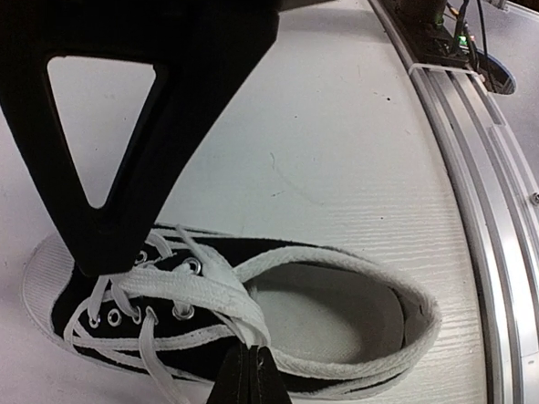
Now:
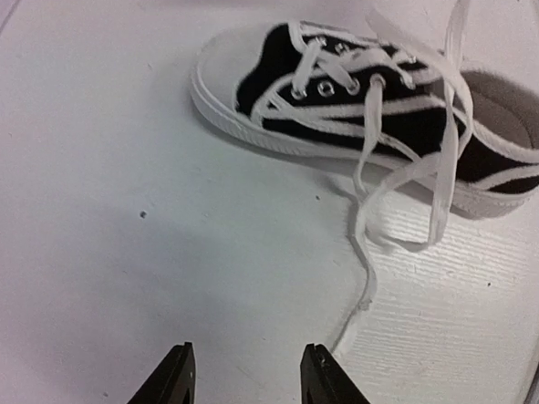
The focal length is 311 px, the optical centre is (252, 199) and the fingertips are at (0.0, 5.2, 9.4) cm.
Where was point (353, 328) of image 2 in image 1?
out of view
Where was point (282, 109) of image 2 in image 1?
[84, 338]
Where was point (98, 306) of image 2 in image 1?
out of view
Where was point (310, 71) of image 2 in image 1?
[102, 296]
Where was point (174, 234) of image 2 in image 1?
out of view
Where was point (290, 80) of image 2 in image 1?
[88, 306]
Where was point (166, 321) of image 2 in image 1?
out of view
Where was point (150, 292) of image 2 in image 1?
out of view
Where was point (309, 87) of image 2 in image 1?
[101, 316]
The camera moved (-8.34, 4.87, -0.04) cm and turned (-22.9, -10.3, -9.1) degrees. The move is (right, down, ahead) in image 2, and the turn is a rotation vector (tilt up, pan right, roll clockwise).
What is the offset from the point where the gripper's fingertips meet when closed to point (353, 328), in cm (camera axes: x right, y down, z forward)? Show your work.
Same point in image 1: out of view, so can't triangulate
Depth by eye: about 18.1 cm
Right of the camera: about 6.5 cm
Down from the camera: about 8.3 cm
Offset = (right, down, depth) - fingertips = (6.5, 8.3, 18.1) - (0.0, 5.2, 9.4) = (6.5, 3.1, 8.7) cm
Between the fingers? no
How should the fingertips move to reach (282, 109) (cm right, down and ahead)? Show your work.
Same point in image 1: (84, 338)
Lens distortion: too large to triangulate
Depth by eye: about 16.5 cm
Right of the camera = (x - centre x) * depth / focal length = (282 - 252) * 16.5 / 311 = 1.6 cm
Down from the camera = (y - centre y) * depth / focal length = (109 - 199) * 16.5 / 311 = -4.8 cm
Offset = (right, down, depth) - fingertips = (1.6, -4.8, 16.5) - (0.0, 5.2, 9.4) = (1.6, -10.0, 7.1) cm
Between the fingers? no
